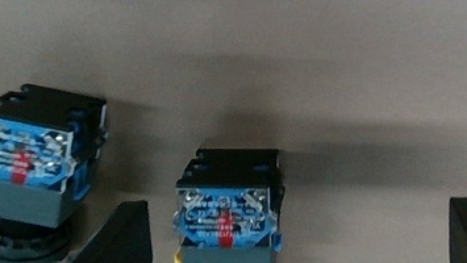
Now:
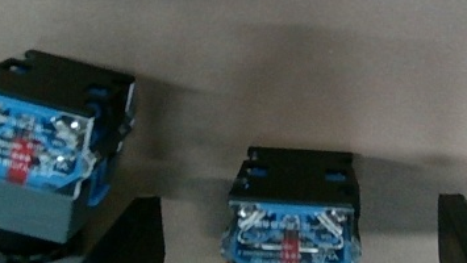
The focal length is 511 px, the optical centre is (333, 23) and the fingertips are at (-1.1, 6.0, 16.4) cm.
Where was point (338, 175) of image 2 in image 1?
[263, 166]
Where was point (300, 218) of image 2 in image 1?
[230, 198]
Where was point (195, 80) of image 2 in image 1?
[153, 100]
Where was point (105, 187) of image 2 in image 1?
[87, 186]
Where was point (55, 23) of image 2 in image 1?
[44, 62]
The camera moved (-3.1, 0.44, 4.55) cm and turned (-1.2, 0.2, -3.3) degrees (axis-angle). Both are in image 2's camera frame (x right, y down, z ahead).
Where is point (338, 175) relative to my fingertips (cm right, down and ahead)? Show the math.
In image 1: (263, 166)
Lens distortion: small
Without the rotation = (263, 166) rotated by (1.2, -0.2, 3.3) degrees = (254, 150)
Disparity in x = 254 - 338 = -84 px
Pixels from centre = 254 - 333 = -79 px
Depth = (focal length * move right - pixels from centre * move ahead) / disparity = (511 * (-3.1) - (-79) * 4.55) / (-84) = (-1584.1 - (-359.45)) / (-84) = -1224.65 / (-84) = 14.6 cm
Right of the camera = (x - centre x) * depth / focal length = (338 - 333) * 14.6 / 511 = 0.1 cm
Down from the camera = (y - centre y) * depth / focal length = (175 - 23) * 14.6 / 511 = 4.3 cm
Offset = (right, down, depth) - fingertips = (0.1, 4.3, 14.6) - (-1.1, 6.0, 16.4) = (1.2, -1.7, -1.8) cm
Between the fingers? no
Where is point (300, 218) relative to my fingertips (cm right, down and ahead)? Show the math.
In image 1: (230, 198)
Lens distortion: small
Without the rotation = (230, 198) rotated by (1.2, -0.2, 3.3) degrees = (219, 180)
Disparity in x = 219 - 300 = -81 px
Pixels from centre = 219 - 333 = -114 px
Depth = (focal length * move right - pixels from centre * move ahead) / disparity = (511 * (-3.1) - (-114) * 4.55) / (-81) = (-1584.1 - (-518.7)) / (-81) = -1065.4 / (-81) = 13.2 cm
Right of the camera = (x - centre x) * depth / focal length = (300 - 333) * 13.2 / 511 = -0.9 cm
Down from the camera = (y - centre y) * depth / focal length = (218 - 23) * 13.2 / 511 = 5.0 cm
Offset = (right, down, depth) - fingertips = (-0.9, 5.0, 13.2) - (-1.1, 6.0, 16.4) = (0.2, -1.0, -3.2) cm
Between the fingers? maybe
